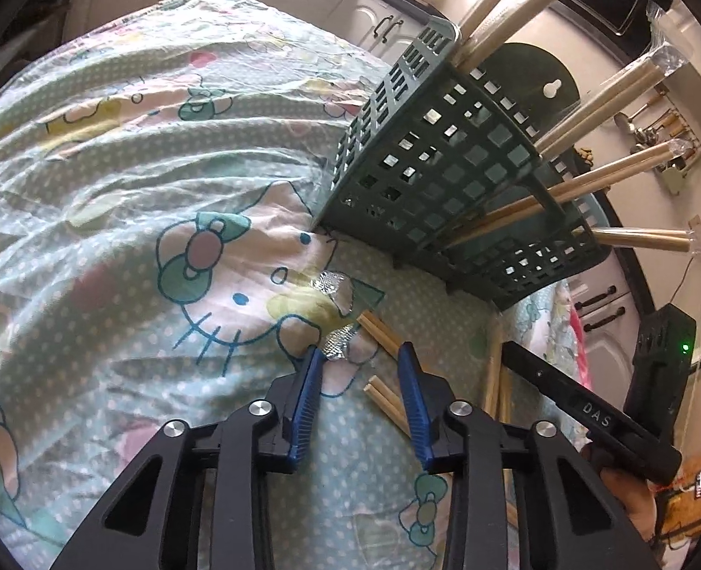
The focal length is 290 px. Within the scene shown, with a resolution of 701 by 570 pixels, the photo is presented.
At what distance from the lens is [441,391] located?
90mm

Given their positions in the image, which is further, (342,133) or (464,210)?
(342,133)

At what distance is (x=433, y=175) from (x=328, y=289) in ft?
0.234

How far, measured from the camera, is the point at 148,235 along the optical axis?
0.088m

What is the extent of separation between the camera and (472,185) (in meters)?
0.121

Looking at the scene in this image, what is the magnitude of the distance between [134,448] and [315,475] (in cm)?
6.8

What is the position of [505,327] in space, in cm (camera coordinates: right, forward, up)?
(13.2, 21.9, -3.6)

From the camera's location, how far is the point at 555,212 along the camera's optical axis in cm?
12.4

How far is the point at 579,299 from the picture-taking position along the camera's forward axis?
1.805 ft

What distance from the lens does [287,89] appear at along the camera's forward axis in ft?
0.628

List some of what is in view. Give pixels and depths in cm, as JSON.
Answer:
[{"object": "cartoon-print cloth", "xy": [120, 232], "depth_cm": 8.3}, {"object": "green utensil basket", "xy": [439, 176], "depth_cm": 11.9}]

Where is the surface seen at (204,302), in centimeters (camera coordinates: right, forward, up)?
(-5.6, 10.1, -0.7)

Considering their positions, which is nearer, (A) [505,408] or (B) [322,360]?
(B) [322,360]

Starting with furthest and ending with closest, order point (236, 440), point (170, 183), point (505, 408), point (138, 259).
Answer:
point (505, 408), point (170, 183), point (138, 259), point (236, 440)

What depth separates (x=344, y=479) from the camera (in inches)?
3.88

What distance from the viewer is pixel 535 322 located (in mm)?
261

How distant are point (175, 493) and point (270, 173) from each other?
0.152m

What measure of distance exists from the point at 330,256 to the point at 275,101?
0.428ft
